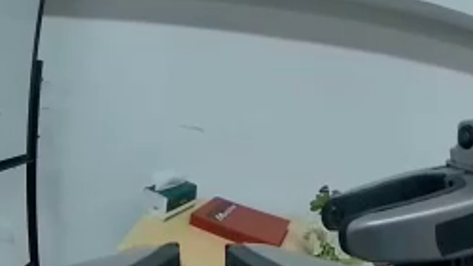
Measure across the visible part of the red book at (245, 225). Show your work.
Real span ≈ 24.6 cm
Endpoints: (197, 209), (283, 238)
Span in the image = √((283 - 197)² + (238 - 209)²) = 91 px
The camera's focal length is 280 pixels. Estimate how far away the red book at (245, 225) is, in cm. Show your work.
Depth = focal length × real span / span in the image = 280 × 24.6 / 91 = 75.7 cm
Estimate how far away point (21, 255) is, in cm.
109.3
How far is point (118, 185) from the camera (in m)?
0.996
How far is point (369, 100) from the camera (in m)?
0.861
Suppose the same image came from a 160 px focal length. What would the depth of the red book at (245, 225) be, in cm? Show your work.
Depth = focal length × real span / span in the image = 160 × 24.6 / 91 = 43.3 cm
